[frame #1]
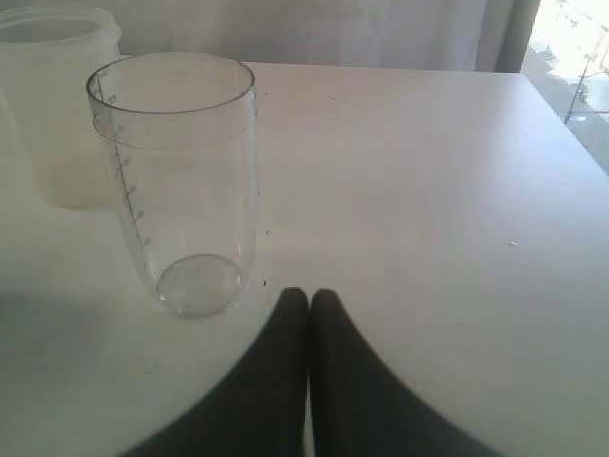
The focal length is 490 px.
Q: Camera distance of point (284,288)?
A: Around 36.1 cm.
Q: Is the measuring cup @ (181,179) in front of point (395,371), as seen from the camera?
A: Yes.
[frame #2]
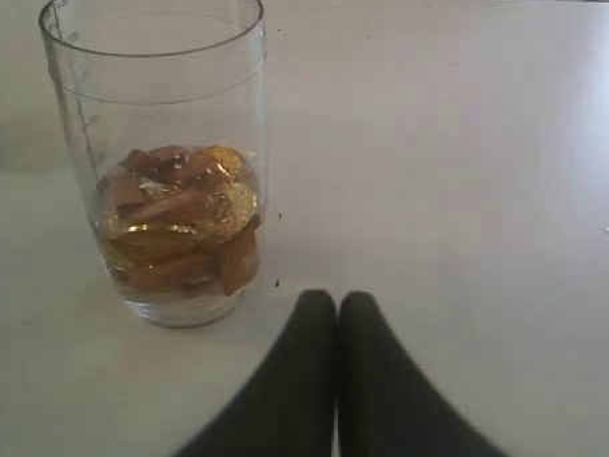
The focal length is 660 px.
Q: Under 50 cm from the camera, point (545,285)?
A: Yes.
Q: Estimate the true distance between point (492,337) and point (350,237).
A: Around 10.4 cm.
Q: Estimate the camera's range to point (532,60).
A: Around 59.0 cm.
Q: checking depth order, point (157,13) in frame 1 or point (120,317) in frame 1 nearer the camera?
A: Point (120,317) in frame 1.
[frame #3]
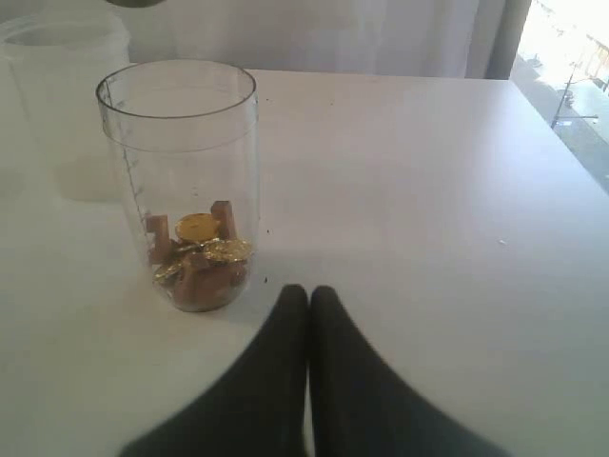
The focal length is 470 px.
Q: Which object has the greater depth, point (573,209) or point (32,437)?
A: Point (573,209).
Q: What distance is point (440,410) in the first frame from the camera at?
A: Around 28.9 cm.
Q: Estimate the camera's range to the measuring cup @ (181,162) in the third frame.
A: Around 25.3 cm.
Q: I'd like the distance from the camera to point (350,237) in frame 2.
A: Around 39.8 cm.
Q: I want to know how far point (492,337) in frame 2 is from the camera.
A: Around 33.8 cm.
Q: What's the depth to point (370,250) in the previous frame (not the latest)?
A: Around 38.8 cm.
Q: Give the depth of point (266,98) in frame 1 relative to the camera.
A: Around 63.0 cm.
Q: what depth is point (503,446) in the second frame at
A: Around 29.1 cm.
